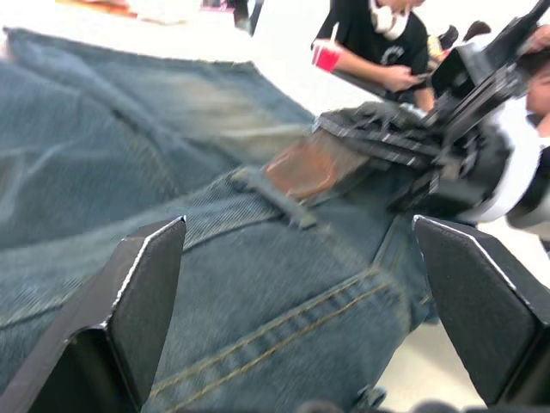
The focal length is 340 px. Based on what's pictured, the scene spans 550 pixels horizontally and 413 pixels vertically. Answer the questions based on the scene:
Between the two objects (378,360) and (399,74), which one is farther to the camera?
(399,74)

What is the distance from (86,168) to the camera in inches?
7.45

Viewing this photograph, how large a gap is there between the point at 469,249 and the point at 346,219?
14.9cm

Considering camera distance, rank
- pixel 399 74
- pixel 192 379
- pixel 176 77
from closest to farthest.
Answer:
pixel 192 379
pixel 176 77
pixel 399 74

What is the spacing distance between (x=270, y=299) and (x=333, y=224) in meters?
0.075

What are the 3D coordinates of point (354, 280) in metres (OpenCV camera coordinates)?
(0.043, 0.041, 0.184)

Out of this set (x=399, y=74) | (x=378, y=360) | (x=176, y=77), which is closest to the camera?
(x=378, y=360)

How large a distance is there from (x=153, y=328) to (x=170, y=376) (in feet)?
0.192

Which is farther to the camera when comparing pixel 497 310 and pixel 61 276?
pixel 61 276

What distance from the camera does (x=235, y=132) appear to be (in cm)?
30.5

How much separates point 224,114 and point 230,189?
15.2cm

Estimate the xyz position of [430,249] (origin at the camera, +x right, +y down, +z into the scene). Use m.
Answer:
(0.044, 0.013, 0.096)

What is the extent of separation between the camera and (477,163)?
0.196 m

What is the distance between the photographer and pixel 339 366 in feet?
0.491

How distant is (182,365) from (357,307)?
9.0 centimetres

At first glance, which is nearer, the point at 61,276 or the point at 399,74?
the point at 61,276

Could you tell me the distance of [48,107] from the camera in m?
0.225

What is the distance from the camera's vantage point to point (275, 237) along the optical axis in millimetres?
186

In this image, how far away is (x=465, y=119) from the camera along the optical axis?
0.191 metres

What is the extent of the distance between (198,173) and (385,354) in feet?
0.493

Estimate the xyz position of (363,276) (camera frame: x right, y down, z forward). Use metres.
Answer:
(0.049, 0.039, 0.188)

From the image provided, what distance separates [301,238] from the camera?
7.52 inches

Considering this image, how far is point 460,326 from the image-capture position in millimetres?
79
